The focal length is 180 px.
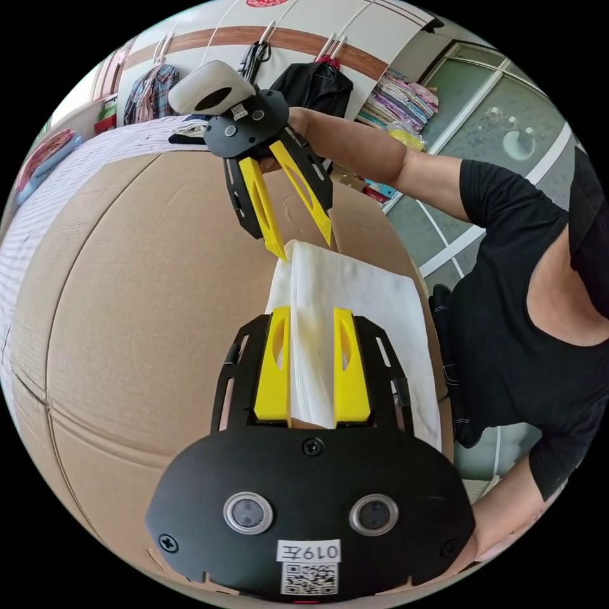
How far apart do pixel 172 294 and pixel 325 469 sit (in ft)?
0.787

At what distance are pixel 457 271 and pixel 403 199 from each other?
1.450m

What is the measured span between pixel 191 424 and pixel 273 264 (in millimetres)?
233

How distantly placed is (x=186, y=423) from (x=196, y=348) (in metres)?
0.083

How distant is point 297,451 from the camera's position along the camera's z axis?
0.150 ft

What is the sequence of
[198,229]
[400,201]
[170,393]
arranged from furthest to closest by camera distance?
[400,201]
[198,229]
[170,393]

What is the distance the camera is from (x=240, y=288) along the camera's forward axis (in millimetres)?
226

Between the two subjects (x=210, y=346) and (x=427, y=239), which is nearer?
(x=210, y=346)

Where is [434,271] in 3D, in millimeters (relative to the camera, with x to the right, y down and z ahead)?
(1444, -434, 1711)

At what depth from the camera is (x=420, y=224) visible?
1913 mm

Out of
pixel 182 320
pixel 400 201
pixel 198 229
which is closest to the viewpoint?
pixel 182 320

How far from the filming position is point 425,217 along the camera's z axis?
185.0 centimetres

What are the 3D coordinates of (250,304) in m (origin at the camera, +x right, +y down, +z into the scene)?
(-0.072, -0.007, 0.221)

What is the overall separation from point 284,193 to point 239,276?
26.6 centimetres

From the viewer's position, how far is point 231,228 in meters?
0.267

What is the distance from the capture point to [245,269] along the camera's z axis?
0.241m

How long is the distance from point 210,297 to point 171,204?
9.17 inches

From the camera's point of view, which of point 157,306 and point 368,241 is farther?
point 368,241

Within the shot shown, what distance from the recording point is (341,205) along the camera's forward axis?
44.2 centimetres

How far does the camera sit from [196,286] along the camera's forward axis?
20.5cm

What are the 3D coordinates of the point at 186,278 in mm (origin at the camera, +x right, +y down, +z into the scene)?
(-160, -40, 203)

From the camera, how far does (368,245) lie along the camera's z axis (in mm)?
396

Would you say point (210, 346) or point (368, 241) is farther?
point (368, 241)
